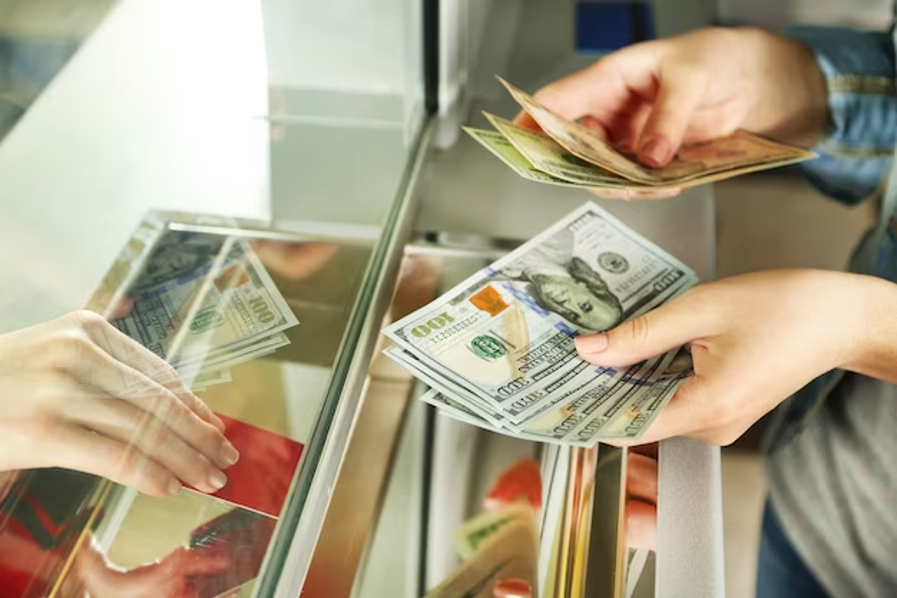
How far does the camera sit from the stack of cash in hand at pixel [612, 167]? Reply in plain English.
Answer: Along the camera's viewing axis, the stack of cash in hand at pixel [612, 167] is 61.2 cm out.
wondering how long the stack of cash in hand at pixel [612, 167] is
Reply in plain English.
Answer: In the real world, the longest dimension of the stack of cash in hand at pixel [612, 167] is about 15.8 cm.
